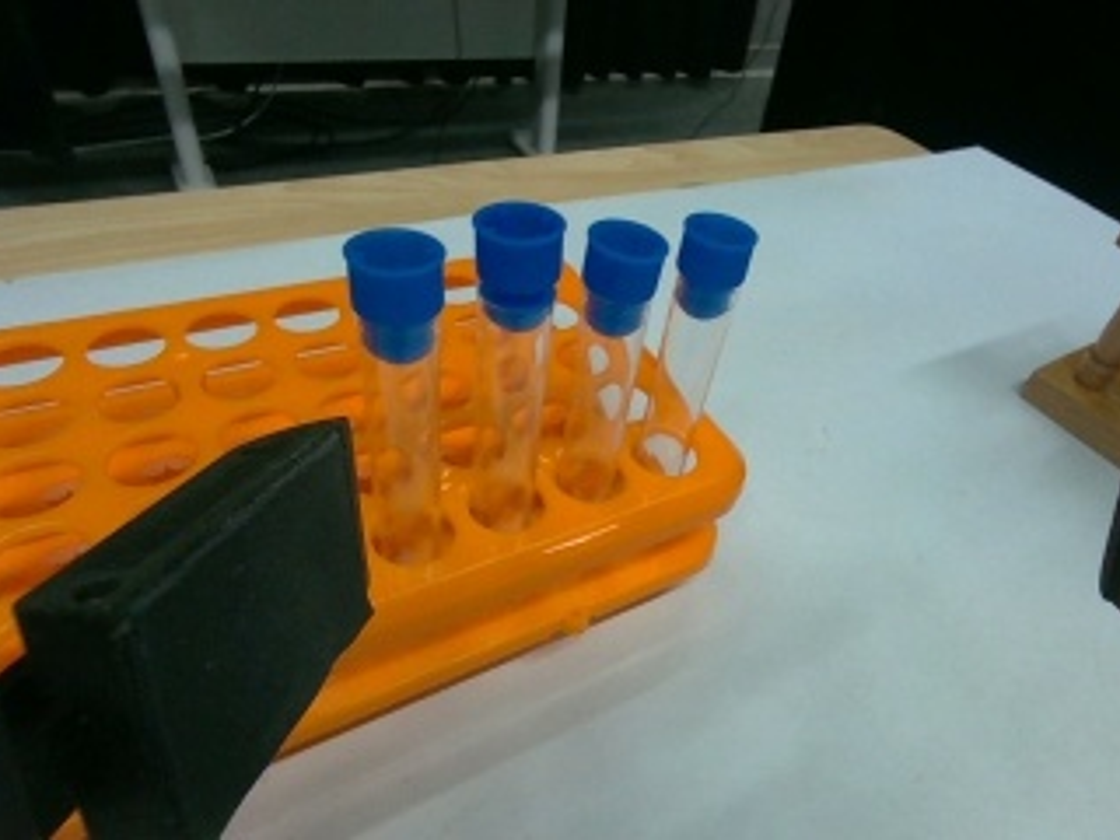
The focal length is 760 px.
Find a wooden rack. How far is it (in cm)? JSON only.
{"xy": [1086, 390], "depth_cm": 32.4}
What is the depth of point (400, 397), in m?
0.140
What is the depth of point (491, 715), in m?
0.189
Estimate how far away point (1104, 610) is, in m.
0.252
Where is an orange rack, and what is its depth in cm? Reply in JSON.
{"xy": [82, 411], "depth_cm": 17.9}
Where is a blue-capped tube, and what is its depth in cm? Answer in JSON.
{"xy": [719, 239], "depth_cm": 16.0}
